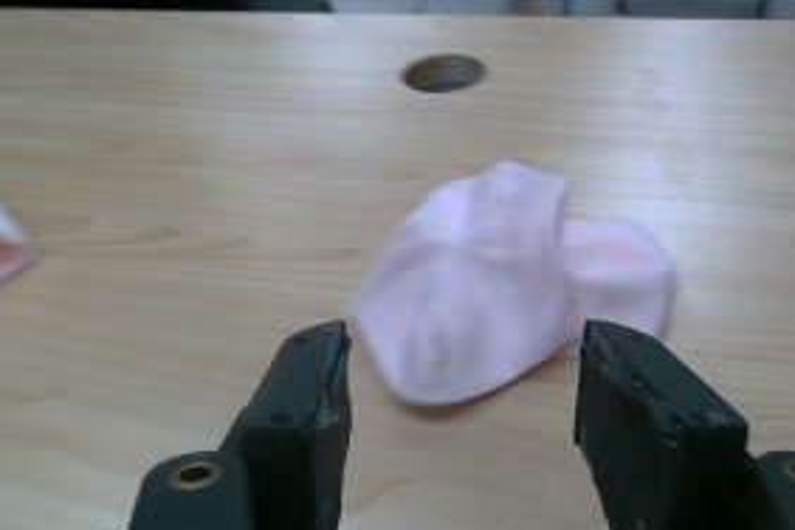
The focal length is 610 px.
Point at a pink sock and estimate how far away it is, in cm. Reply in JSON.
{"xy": [489, 280], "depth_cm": 20.5}
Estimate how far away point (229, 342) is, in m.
0.224
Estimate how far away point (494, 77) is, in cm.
34.3
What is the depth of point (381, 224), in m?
0.262
